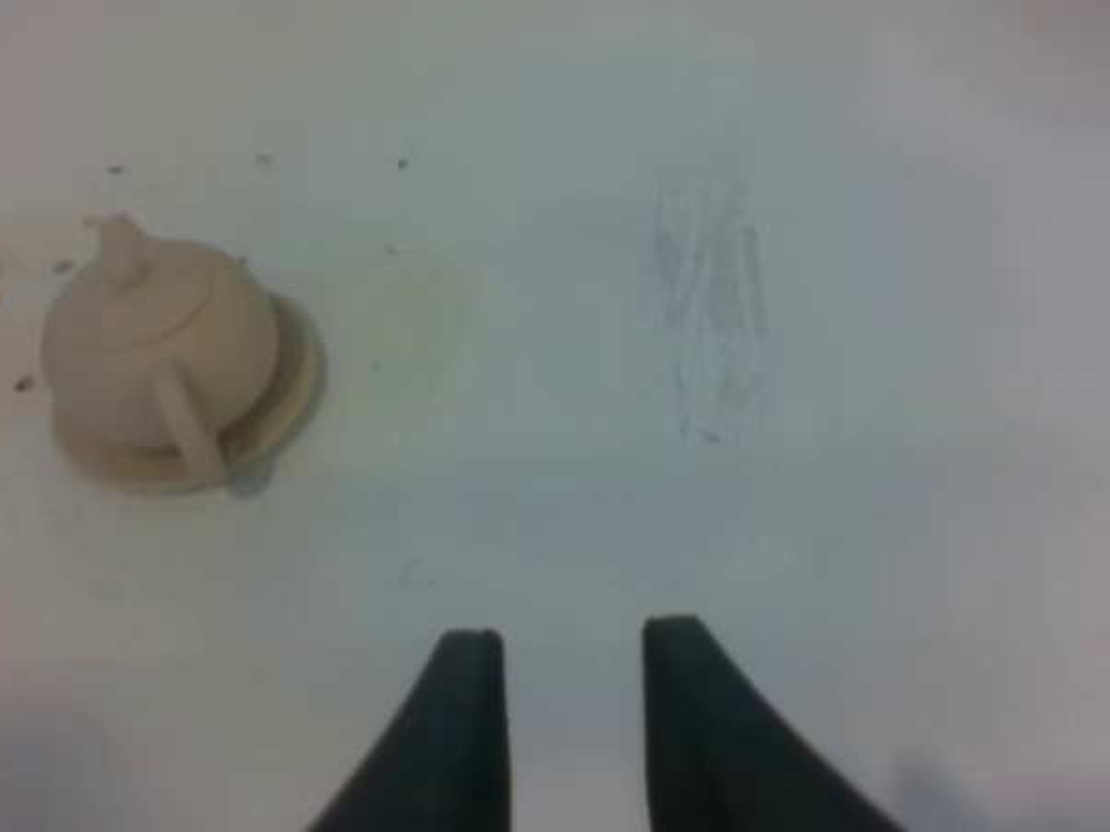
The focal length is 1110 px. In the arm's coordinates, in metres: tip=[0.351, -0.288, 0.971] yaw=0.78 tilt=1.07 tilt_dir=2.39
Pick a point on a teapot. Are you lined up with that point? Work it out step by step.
Teapot: at (156, 352)
Spot straight below the gripper: below the image
Offset right in the image ≈ -0.145 m
Offset up in the image ≈ 0.214 m
Image right, in the arm's axes = (cos(yaw), sin(yaw)) = (cos(0.78), sin(0.78)) = (0.711, 0.703)
Image up, in the arm's axes = (-sin(yaw), cos(yaw)) = (-0.703, 0.711)
Move = offset right * image right + offset up * image up = -0.145 * (0.711, 0.703) + 0.214 * (-0.703, 0.711) = (-0.254, 0.050) m
New position = tip + move = (0.351, -0.288) + (-0.254, 0.050) = (0.097, -0.238) m
Distance to move = sqrt((-0.254)^2 + 0.050^2) = 0.259 m
Lined up (within 0.02 m)? 0.259 >= 0.02, so no
